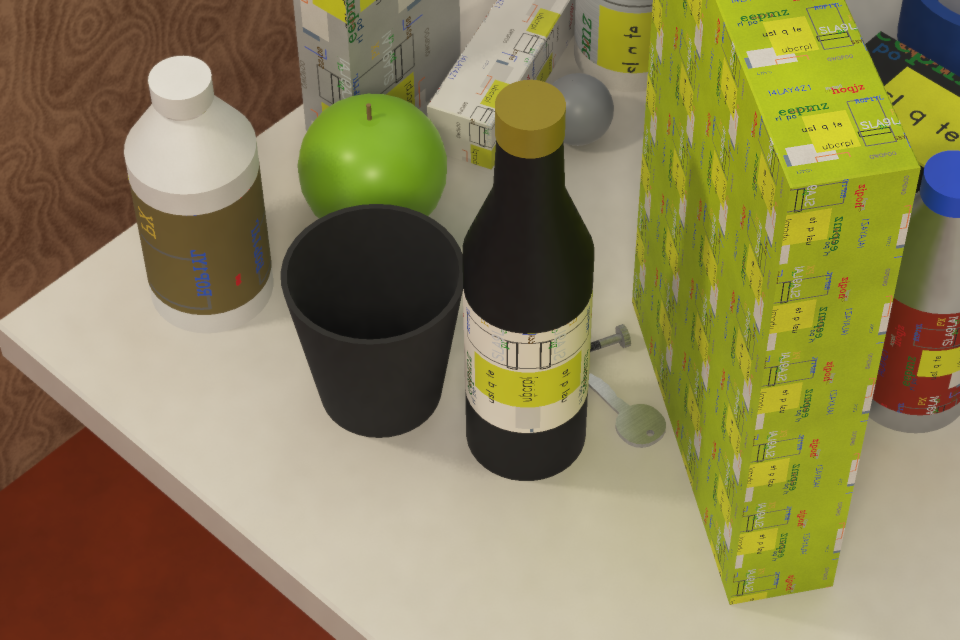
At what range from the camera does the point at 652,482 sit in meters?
1.100

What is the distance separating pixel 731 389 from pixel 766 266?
0.352ft

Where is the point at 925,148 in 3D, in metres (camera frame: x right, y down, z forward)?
(0.222, -0.085, 1.114)

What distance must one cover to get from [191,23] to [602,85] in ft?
1.994

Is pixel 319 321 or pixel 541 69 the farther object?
pixel 541 69

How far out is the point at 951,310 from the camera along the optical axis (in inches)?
41.11

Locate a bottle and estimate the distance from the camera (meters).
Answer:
(527,298), 0.994 meters

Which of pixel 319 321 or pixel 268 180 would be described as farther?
pixel 268 180

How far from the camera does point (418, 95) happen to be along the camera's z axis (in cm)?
125.6

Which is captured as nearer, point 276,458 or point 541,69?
point 276,458

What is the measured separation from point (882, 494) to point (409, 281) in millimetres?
256

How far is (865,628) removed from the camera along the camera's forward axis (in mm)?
1047

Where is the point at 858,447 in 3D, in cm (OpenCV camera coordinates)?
(16.5, 5.5, 97.4)

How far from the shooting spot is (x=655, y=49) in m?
1.020

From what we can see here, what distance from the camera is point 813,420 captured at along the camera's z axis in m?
0.951

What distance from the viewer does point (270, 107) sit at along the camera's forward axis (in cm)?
189.2

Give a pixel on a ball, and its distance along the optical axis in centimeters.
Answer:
(585, 108), 121.6 centimeters

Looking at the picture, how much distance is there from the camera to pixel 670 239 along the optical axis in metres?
1.054

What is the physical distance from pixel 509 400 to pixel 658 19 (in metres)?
0.191
